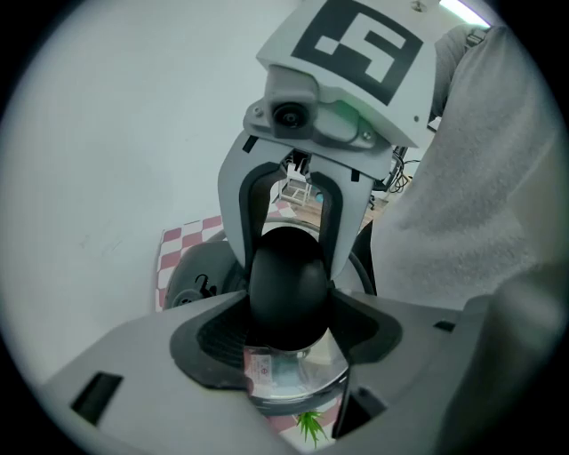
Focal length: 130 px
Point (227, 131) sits 62cm from the camera.
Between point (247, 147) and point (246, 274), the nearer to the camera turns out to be point (247, 147).
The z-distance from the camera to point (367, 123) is 7cm.
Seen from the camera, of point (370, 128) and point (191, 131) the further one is point (191, 131).
